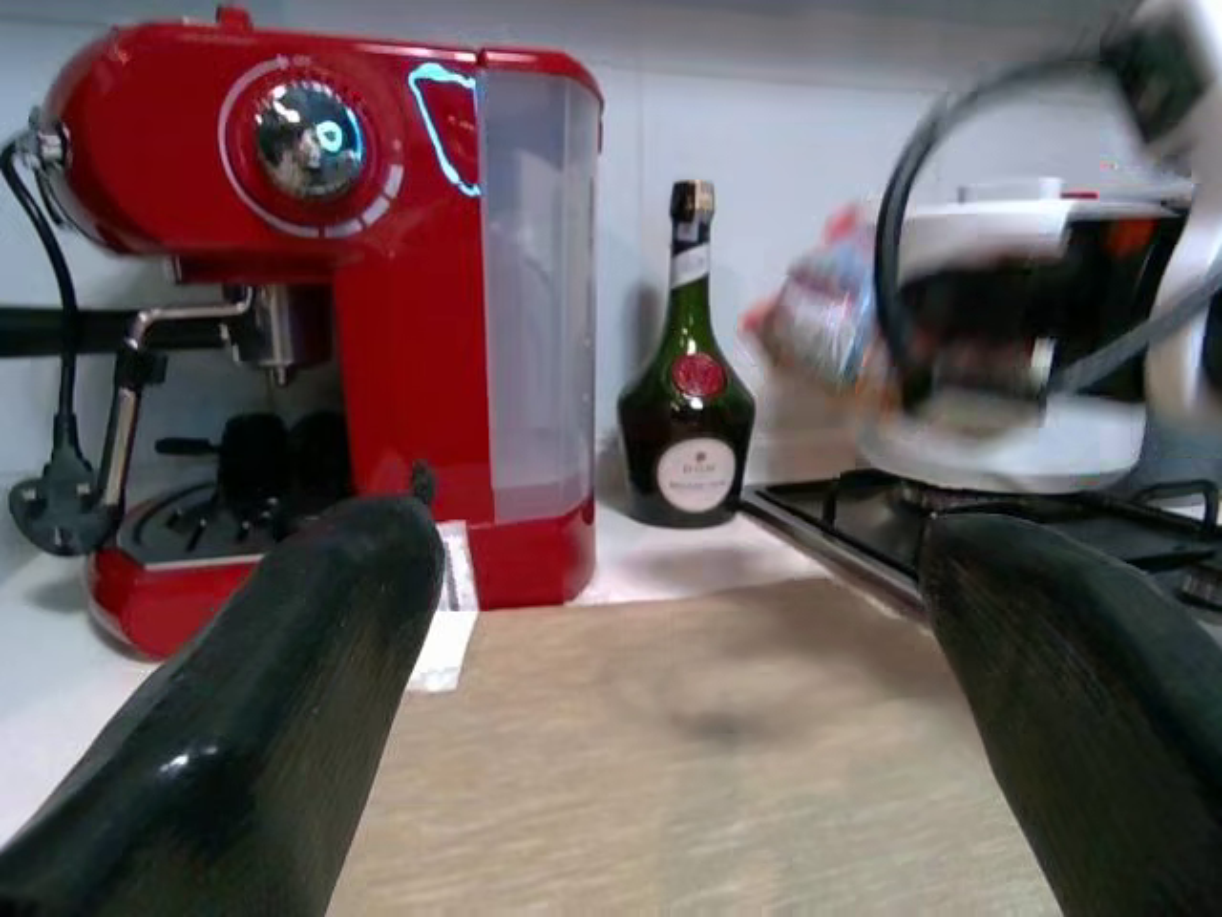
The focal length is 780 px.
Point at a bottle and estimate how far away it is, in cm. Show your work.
Position in the image: (684, 411)
Edges: (686, 182), (686, 526)
Span in pixels = 526 - 182 = 344 px
True span ≈ 23.8 cm
Distance from the camera = focal length · true span / span in pixels = 780 · 23.8 / 344 = 54.0 cm
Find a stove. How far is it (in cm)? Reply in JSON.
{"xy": [863, 516], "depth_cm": 53.1}
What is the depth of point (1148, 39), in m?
0.21
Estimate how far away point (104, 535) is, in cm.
37.9
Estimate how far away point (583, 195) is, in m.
0.41
